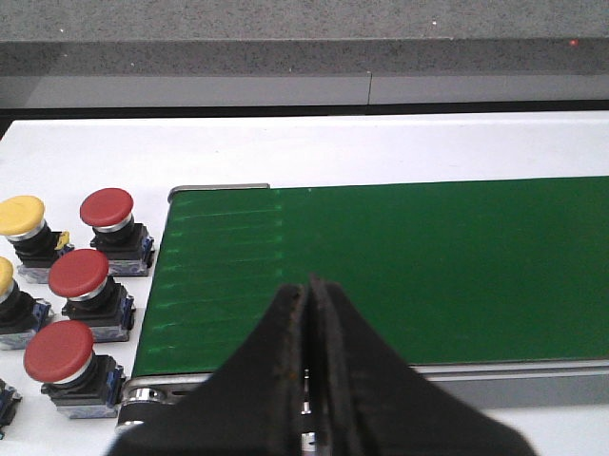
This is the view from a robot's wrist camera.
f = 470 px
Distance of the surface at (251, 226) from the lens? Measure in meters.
0.342 meters.

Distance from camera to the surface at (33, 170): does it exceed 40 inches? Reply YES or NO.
NO

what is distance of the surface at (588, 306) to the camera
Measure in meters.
About 0.291 meters from the camera.

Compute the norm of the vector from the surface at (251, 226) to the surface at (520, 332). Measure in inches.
Straight line: 7.4 inches.

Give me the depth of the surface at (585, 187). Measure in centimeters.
It's roughly 36.3 centimeters from the lens.

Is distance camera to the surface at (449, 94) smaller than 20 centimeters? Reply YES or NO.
NO

